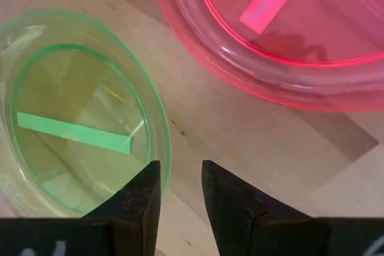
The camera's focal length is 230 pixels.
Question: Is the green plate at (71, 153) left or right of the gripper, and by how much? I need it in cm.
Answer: 7.8 left

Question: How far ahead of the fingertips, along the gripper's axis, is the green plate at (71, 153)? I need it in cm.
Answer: 5.7

